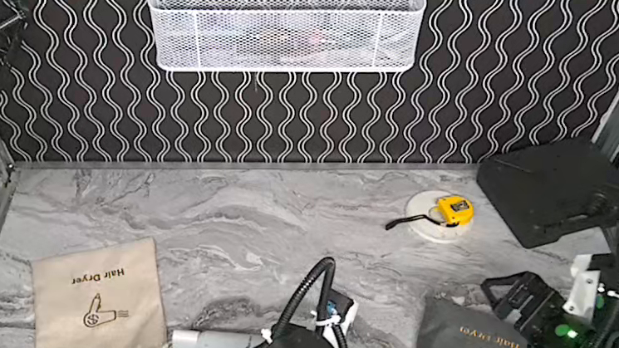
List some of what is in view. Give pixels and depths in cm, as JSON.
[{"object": "yellow tape measure", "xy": [457, 210], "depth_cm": 112.6}, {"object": "white round coaster", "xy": [424, 203], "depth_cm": 116.8}, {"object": "black hard case", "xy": [535, 192], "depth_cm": 113.2}]
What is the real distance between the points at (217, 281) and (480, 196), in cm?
53.1
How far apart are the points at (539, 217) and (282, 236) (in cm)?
45.2
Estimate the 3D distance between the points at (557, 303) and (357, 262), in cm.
41.4
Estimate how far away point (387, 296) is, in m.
1.04
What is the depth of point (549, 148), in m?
1.21
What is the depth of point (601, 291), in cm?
62.8
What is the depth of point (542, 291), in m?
0.72
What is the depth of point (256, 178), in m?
1.21
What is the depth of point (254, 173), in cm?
122.3
